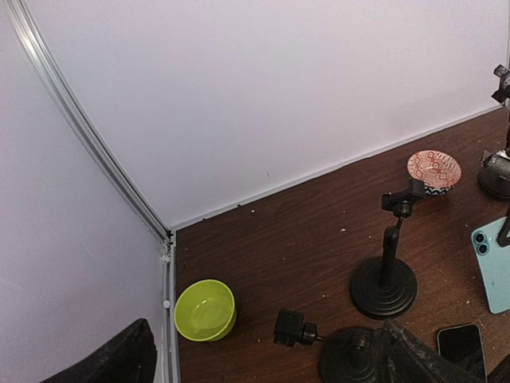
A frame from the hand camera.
end effector to the stand at (383, 282) axial (m) = 0.224
fingertip-to-stand at (383, 282) lateral offset (m; positive means left) = -0.184
left/right shift for the blue phone at (492, 257) (m; positive means left) = -0.339
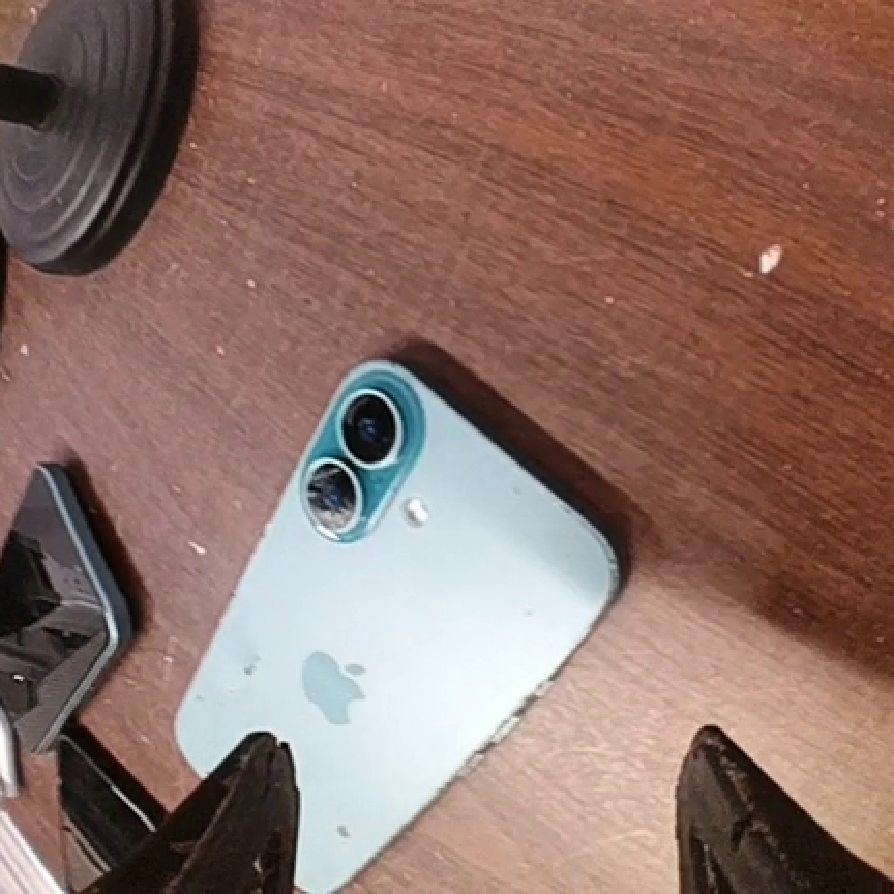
end effector to the phone at (423, 584) axial (m) = 0.049
fingertip-to-phone at (423, 584) lateral offset (m; positive means left) = 0.012
